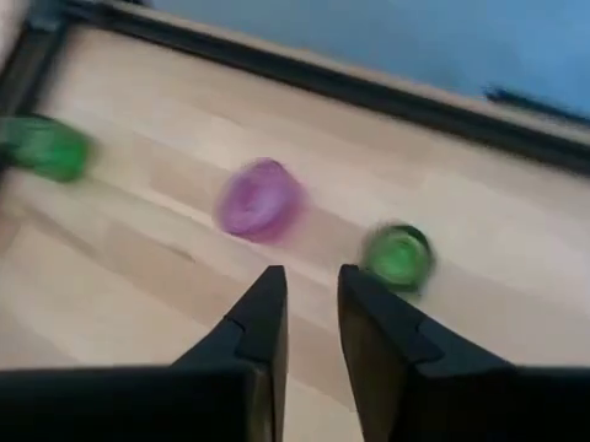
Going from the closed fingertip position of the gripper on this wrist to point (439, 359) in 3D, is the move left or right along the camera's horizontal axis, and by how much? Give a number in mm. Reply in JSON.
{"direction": "right", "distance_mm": 19}

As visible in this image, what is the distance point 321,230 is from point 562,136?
0.646 feet

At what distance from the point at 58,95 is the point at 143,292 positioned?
25.7 centimetres

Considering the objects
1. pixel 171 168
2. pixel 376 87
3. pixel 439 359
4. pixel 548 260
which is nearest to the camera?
pixel 439 359

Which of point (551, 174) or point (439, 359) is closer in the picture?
point (439, 359)

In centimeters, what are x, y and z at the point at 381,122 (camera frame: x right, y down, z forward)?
(7.5, -8.6, 35.1)

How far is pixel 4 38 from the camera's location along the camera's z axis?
0.46 m

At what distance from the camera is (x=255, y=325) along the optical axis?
71 millimetres

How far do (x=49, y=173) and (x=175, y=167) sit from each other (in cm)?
14.2

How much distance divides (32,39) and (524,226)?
1.799 ft

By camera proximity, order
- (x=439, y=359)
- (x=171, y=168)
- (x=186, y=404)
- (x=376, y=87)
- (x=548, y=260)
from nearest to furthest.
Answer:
(x=186, y=404), (x=439, y=359), (x=548, y=260), (x=376, y=87), (x=171, y=168)

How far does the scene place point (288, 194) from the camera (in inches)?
12.34

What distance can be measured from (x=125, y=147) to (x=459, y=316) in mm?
352

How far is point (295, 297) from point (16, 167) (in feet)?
1.18

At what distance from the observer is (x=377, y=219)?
0.34m

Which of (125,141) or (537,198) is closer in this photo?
(537,198)

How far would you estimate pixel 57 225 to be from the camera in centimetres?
41.2

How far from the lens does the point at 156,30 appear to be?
0.41m

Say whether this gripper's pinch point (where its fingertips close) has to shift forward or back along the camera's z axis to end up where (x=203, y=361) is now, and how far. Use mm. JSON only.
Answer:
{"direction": "back", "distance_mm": 51}

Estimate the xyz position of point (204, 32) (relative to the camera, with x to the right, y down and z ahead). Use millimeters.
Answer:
(-92, -193, 397)

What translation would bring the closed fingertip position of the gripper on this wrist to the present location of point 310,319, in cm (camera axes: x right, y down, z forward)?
(0.9, 6.6, 23.0)

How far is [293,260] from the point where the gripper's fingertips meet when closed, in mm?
241

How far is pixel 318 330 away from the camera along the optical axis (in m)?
0.34

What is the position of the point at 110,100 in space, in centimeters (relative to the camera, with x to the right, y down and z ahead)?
(-20.3, -13.3, 42.0)

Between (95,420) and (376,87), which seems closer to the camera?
(95,420)

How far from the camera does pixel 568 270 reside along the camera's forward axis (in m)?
0.30

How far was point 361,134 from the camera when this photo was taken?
1.159 feet
